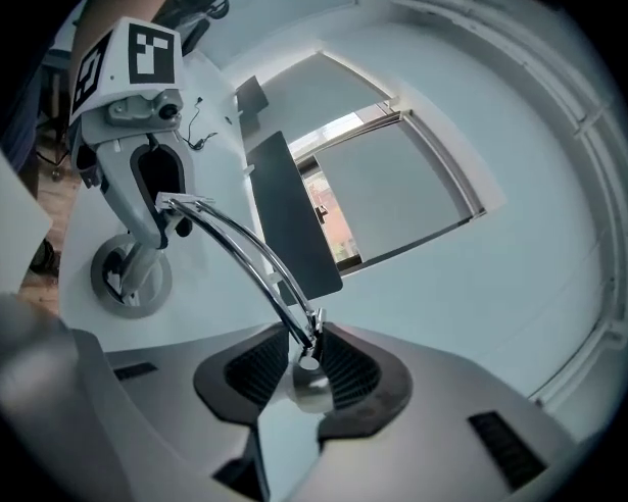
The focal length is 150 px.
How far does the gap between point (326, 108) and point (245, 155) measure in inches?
24.71

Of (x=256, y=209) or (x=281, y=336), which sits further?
(x=256, y=209)

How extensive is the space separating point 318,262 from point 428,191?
67.2cm

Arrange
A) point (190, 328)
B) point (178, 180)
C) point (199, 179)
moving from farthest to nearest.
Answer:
1. point (199, 179)
2. point (190, 328)
3. point (178, 180)

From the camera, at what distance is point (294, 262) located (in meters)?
0.547

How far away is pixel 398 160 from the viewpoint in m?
0.705

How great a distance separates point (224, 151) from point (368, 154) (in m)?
0.751

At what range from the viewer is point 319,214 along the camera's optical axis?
958 millimetres

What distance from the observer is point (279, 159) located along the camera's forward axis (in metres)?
0.627

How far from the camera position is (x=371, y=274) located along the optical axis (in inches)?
21.14

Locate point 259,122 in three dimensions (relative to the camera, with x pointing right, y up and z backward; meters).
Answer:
(-0.436, 1.049, -1.003)

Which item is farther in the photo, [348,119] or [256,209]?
[348,119]

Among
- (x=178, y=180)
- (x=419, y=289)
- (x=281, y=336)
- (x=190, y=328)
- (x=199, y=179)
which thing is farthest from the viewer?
(x=419, y=289)

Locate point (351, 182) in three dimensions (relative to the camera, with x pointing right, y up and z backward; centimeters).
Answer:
(20.7, 37.5, -78.8)

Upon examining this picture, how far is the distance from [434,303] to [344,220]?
0.553 metres

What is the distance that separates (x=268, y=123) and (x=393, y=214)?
1.134 m

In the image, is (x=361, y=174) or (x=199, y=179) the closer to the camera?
(x=199, y=179)

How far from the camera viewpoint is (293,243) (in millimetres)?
556

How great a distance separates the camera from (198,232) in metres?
0.362

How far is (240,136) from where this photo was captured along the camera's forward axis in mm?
786

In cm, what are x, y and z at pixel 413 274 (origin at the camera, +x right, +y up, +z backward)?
(35.0, -8.5, -49.2)

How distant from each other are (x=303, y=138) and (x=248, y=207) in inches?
24.32

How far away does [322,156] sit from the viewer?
854 millimetres
